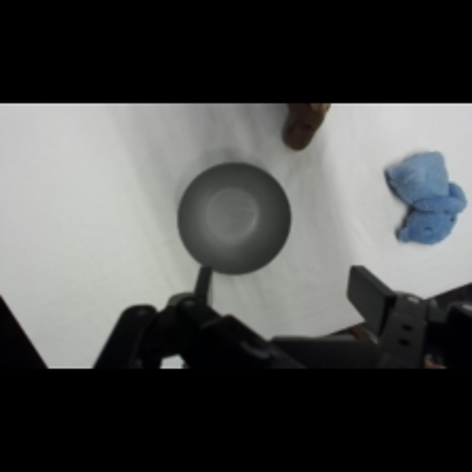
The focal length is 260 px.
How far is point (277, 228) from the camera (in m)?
0.42
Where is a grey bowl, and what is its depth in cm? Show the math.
Location: (232, 218)
Opposite edges: (180, 219), (289, 219)
Size in the image = 289 − 180 = 109 px
Actual size ≈ 17.4 cm
Distance from the camera = focal length × actual size / size in the image = 260 × 17.4 / 109 = 41.5 cm
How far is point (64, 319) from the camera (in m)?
0.49
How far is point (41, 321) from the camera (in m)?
0.49
